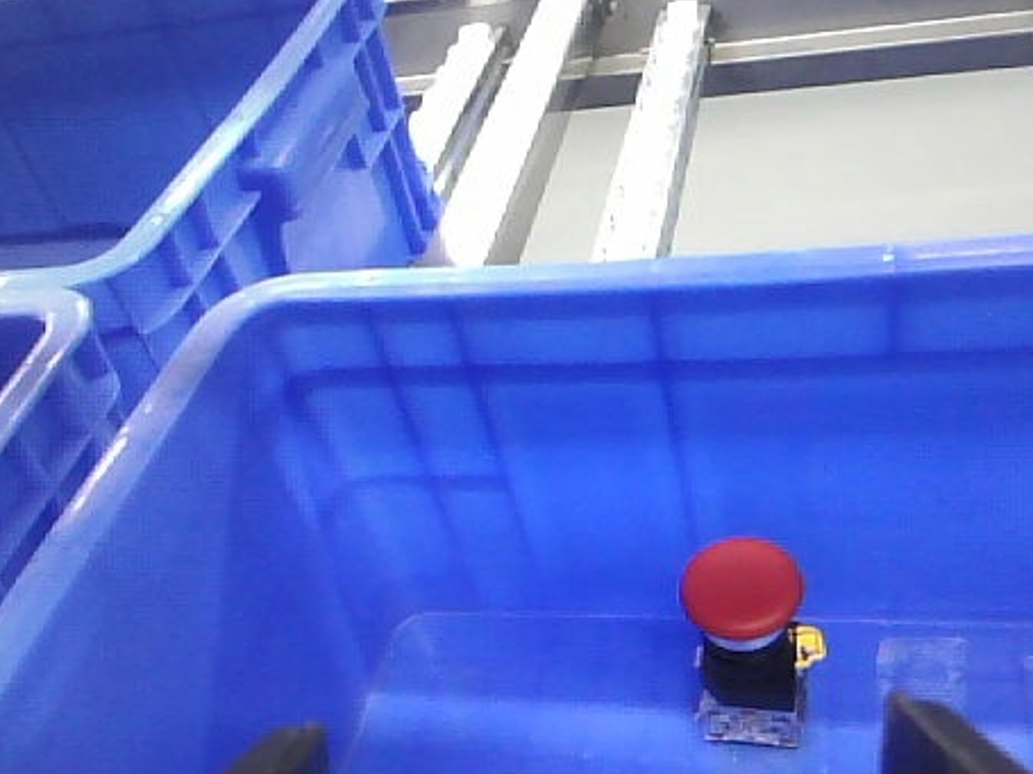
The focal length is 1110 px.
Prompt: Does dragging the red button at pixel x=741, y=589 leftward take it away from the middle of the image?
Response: no

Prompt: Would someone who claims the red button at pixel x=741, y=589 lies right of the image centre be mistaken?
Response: no

